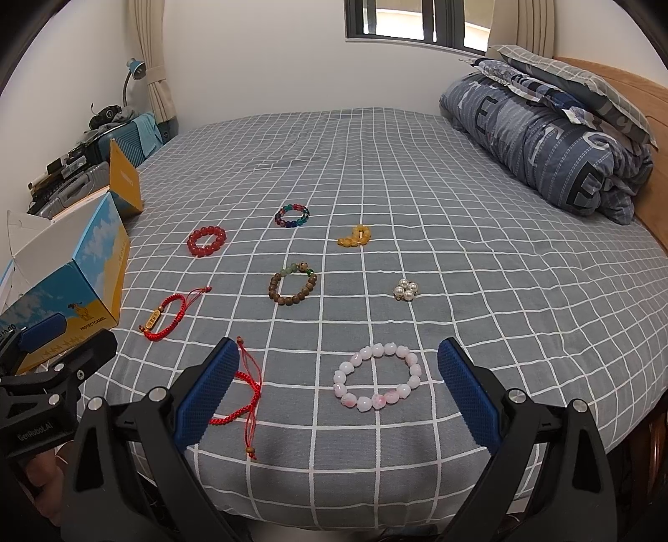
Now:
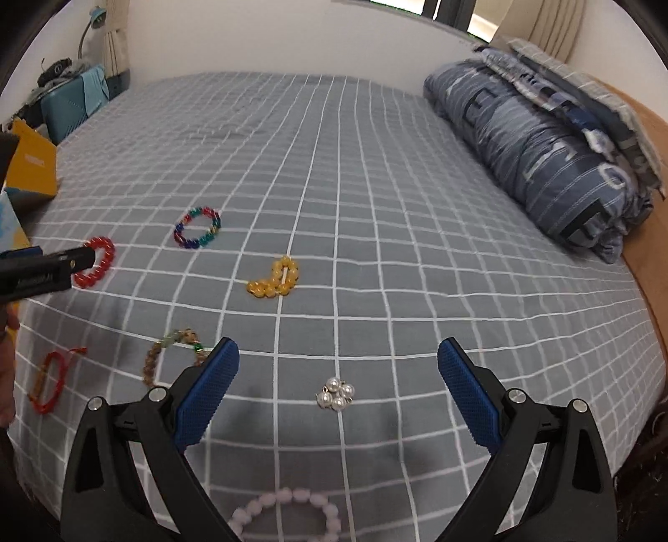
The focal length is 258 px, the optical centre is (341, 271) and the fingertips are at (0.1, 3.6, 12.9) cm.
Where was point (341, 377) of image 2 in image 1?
[408, 280]
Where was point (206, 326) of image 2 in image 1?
[314, 262]
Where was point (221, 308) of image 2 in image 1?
[322, 253]
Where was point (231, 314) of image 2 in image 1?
[330, 255]
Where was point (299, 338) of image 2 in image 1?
[378, 262]
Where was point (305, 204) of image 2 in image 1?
[365, 199]
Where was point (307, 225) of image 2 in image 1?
[370, 209]
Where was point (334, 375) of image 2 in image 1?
[403, 278]
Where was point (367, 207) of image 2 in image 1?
[409, 198]
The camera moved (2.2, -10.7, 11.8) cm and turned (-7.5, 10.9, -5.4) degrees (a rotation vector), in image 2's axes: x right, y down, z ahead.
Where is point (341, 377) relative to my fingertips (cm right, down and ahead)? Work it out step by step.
Same point in image 1: (408, 280)
Lens distortion: small
With the camera's turn undone = (408, 280) rotated by (7.5, -10.9, 5.4) degrees = (358, 250)
Disparity in y = 250 − 377 = -127 px
Pixels from centre = 250 − 271 = -21 px
Depth = (focal length × move down − pixels from centre × move ahead) / disparity = (258 × (-10.7) − (-21) × 11.8) / (-127) = (-2760.6 − (-247.8)) / (-127) = -2512.8 / (-127) = 19.8 cm
Right of the camera ≈ 0.0 cm
Down from the camera ≈ 8.7 cm
Offset = (right, down, depth) − fingertips = (0.0, 8.7, 19.8) − (0.1, 3.6, 12.9) = (-0.1, 5.1, 6.9) cm
Would the fingertips close on that exact spot? no
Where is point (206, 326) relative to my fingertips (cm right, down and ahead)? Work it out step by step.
Same point in image 1: (314, 262)
Lens distortion: too large to triangulate
Estimated depth ≈ 19.4 cm
Right of the camera ≈ -11.5 cm
Down from the camera ≈ 4.7 cm
Offset = (right, down, depth) − fingertips = (-11.5, 4.7, 19.4) − (0.1, 3.6, 12.9) = (-11.6, 1.1, 6.5) cm
Would the fingertips close on that exact spot? no
